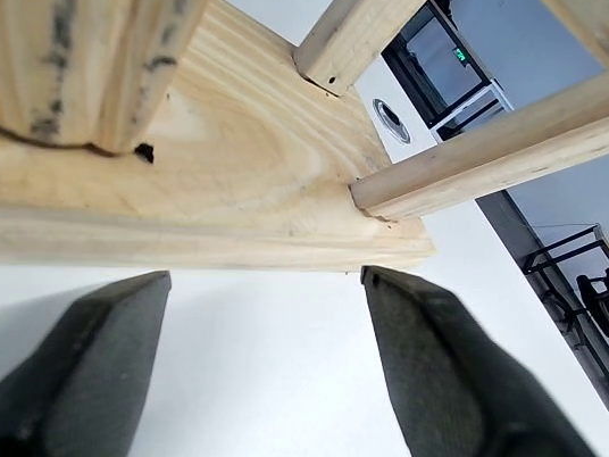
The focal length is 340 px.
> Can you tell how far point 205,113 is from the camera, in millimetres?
128 mm from the camera.
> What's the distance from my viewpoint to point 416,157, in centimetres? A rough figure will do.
Point 416,157 sits about 15 cm away.
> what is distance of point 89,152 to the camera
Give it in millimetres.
88 mm or so.
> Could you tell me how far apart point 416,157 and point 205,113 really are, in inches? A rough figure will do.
Estimated: 3 in.
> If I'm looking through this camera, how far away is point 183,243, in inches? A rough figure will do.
Somewhere near 4 in.
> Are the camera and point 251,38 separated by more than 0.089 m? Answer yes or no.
yes
